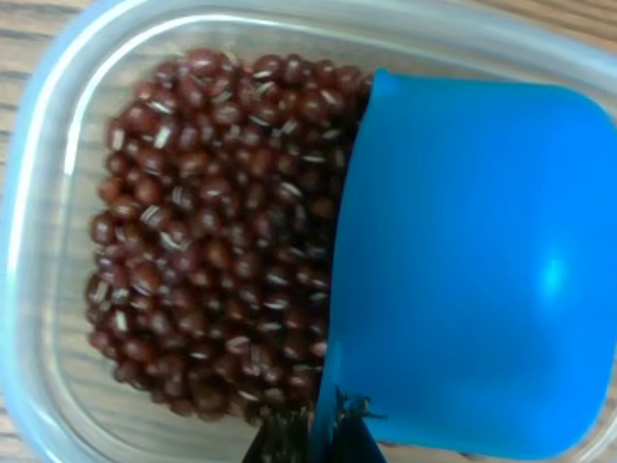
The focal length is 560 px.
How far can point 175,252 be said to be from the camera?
133mm

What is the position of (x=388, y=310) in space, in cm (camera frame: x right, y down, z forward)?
(1.6, 1.6, 11.2)

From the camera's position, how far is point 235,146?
0.136 meters

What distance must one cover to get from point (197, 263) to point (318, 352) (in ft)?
0.123

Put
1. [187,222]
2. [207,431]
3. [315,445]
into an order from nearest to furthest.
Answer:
[315,445]
[187,222]
[207,431]

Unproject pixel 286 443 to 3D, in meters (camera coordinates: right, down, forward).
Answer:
(-0.003, 0.030, 0.077)

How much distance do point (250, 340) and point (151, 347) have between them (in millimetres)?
25

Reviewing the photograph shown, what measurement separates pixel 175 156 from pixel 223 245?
0.024 metres

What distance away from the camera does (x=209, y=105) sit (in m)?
0.134

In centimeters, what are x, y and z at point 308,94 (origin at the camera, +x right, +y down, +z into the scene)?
(0.0, -3.4, 13.7)

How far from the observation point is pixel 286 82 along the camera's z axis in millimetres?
138

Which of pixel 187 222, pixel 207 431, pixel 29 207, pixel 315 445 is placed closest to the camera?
pixel 315 445

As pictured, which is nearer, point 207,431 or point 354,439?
point 354,439

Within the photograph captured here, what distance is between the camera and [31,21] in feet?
0.550

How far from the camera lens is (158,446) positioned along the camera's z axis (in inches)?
7.19

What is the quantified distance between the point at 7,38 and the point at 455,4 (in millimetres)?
140

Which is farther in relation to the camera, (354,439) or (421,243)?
(421,243)

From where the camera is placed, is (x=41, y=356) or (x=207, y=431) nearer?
(x=41, y=356)

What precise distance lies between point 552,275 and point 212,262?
2.97 inches

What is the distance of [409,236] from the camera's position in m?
0.110

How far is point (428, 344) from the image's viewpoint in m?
0.111

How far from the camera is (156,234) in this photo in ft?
0.439

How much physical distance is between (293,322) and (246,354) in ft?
0.045
